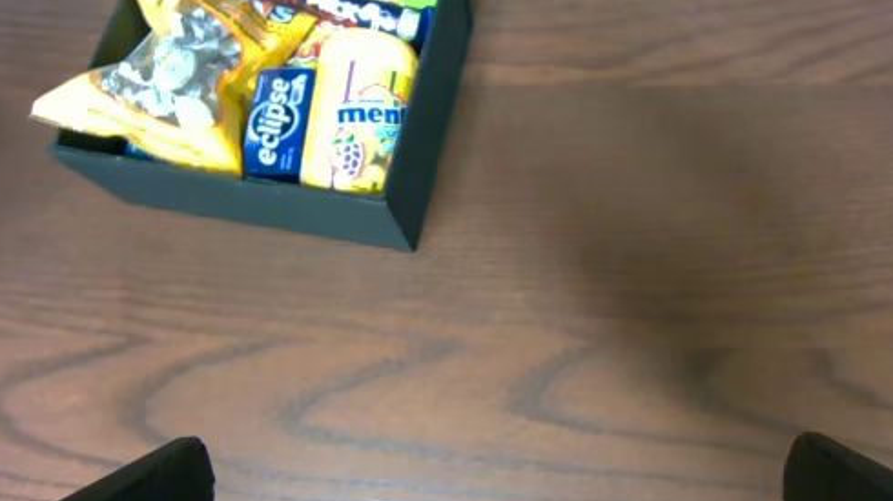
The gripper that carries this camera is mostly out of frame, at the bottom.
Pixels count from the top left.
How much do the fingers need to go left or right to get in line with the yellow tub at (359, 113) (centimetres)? Roughly 7.5 centimetres left for the yellow tub.
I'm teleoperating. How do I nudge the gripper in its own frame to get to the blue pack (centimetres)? That's 12.6 centimetres left, 0.9 centimetres up and 27.7 centimetres forward.
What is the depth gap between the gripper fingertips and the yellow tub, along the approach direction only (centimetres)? Around 26.4 centimetres forward.
